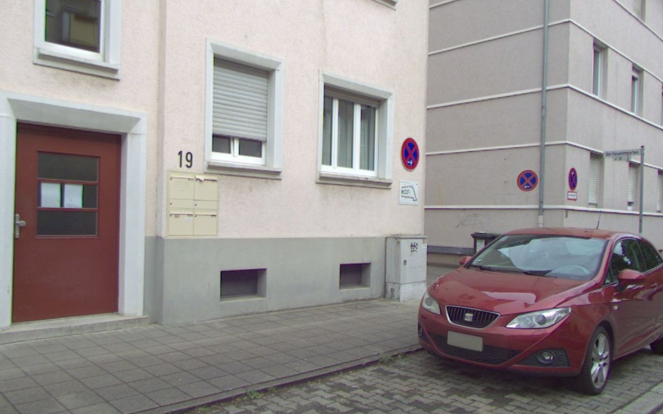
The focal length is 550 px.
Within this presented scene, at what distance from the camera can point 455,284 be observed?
5516 millimetres

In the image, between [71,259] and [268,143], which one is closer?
[71,259]

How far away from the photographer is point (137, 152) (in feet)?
21.0

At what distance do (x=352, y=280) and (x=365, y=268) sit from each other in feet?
1.06

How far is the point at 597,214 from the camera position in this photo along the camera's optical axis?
53.7 feet

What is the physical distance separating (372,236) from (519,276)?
13.6 feet

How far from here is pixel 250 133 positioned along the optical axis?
7.79 m

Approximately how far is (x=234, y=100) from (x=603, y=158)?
1321 cm

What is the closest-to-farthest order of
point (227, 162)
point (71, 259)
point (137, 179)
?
1. point (71, 259)
2. point (137, 179)
3. point (227, 162)

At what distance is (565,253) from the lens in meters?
7.76

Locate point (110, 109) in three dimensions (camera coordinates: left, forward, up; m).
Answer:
(2.57, 6.11, 1.09)

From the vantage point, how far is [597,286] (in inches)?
208

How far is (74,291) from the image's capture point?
6.01m

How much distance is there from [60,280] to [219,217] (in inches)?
84.3

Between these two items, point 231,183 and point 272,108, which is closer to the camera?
point 231,183

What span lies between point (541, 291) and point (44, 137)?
5.27m

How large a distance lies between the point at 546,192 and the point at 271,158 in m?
9.65

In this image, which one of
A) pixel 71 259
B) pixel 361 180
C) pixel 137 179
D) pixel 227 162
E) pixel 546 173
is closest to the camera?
pixel 71 259

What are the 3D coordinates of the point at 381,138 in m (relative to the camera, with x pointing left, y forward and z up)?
(-0.85, 9.96, 1.18)

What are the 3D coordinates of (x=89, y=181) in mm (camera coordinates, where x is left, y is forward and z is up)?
(2854, 6155, 301)

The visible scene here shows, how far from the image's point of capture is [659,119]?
67.6 ft

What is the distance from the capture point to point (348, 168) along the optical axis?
9.39 metres

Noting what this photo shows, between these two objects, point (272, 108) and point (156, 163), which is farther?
point (272, 108)
